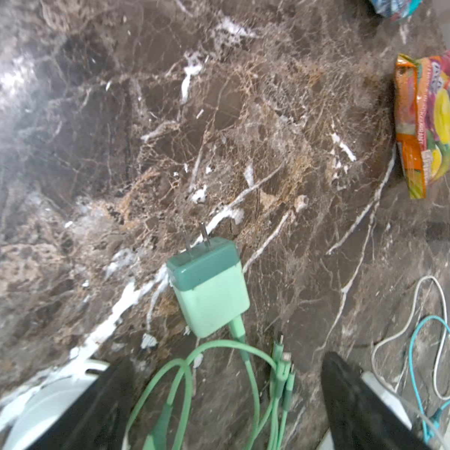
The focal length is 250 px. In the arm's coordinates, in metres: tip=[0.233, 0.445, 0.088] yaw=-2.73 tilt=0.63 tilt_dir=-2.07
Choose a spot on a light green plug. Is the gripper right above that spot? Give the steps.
Light green plug: pixel (206, 269)
Where the gripper would land: (164, 296)
Error right in the image ~ 0.018 m
Error up in the image ~ 0.021 m
Image right, in the arm's axes = (cos(yaw), sin(yaw)) = (cos(-2.73), sin(-2.73)) = (-0.916, -0.400)
Image up, in the arm's axes = (-sin(yaw), cos(yaw)) = (0.400, -0.916)
Move = error right * image right + error up * image up = 0.018 * (-0.916, -0.400) + 0.021 * (0.400, -0.916) = (-0.008, -0.026) m
Target = tip + move = (0.233, 0.445) + (-0.008, -0.026) = (0.225, 0.419) m
Length of the move = sqrt((-0.008)**2 + (-0.026)**2) = 0.027 m
Lined up (within 0.02 m)? 0.027 >= 0.02, so no
